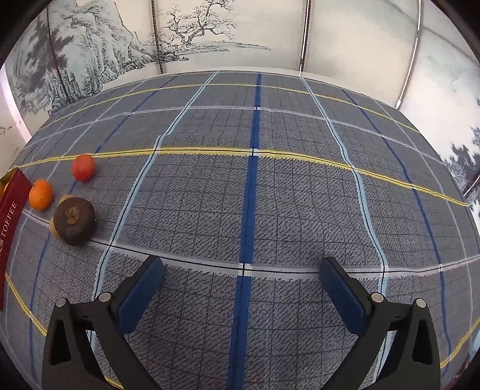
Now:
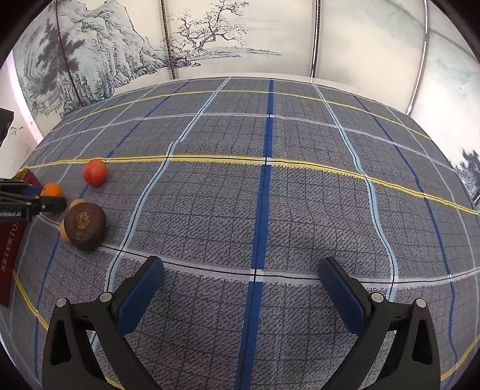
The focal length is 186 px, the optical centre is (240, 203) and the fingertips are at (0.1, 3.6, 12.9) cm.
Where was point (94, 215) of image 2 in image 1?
[83, 210]
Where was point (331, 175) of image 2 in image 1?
[318, 166]
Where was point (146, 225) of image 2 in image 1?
[135, 220]
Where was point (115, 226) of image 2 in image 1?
[104, 221]
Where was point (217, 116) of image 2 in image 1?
[205, 109]
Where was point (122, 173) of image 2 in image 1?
[110, 167]
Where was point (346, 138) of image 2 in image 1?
[333, 130]
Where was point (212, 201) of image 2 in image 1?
[200, 196]
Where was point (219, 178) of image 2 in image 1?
[207, 170]
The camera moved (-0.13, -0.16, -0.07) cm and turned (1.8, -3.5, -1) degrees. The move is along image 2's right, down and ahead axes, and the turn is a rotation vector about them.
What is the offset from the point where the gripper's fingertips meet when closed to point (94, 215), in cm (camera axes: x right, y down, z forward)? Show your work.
In image 1: (83, 210)
Lens distortion: too large to triangulate
Estimated depth ≈ 11.6 cm
Right of the camera ≈ -12.0 cm
Down from the camera ≈ 1.0 cm
From the fingertips = (right, down, depth) − fingertips = (-12.0, 1.0, 11.6) − (0.1, 3.6, 12.9) = (-12.1, -2.6, -1.3) cm
If I closed now, would that point be between the fingertips? no
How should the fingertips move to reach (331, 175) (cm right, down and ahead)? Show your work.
In image 1: (318, 166)
Lens distortion: small
With the camera's turn undone = (318, 166) rotated by (-1.8, 3.5, 1) degrees = (332, 173)
Disparity in y = 173 − 175 = -2 px, too small to triangulate
Estimated depth ≈ 16.1 cm
Right of the camera ≈ 8.6 cm
Down from the camera ≈ -2.6 cm
From the fingertips = (right, down, depth) − fingertips = (8.6, -2.6, 16.1) − (0.1, 3.6, 12.9) = (8.5, -6.2, 3.2) cm
If I closed now, would that point be between the fingertips? no
